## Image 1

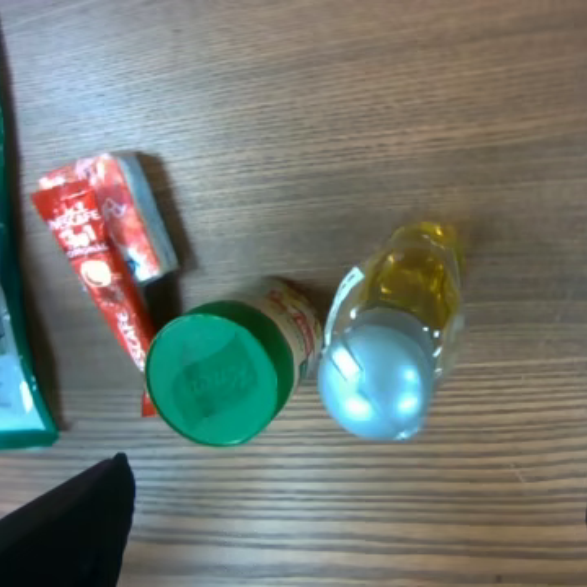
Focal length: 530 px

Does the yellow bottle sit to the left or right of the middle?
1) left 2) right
2

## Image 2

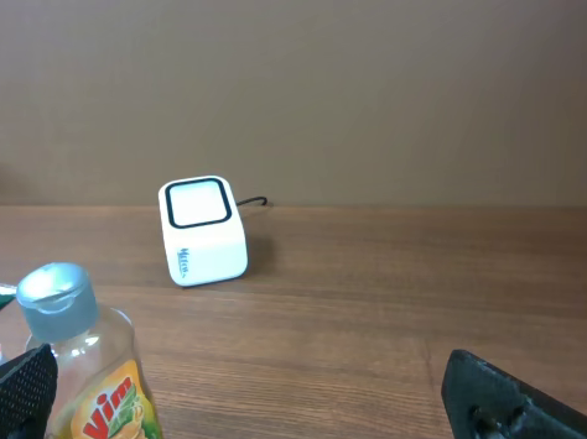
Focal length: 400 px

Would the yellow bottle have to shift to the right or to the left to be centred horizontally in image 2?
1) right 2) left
1

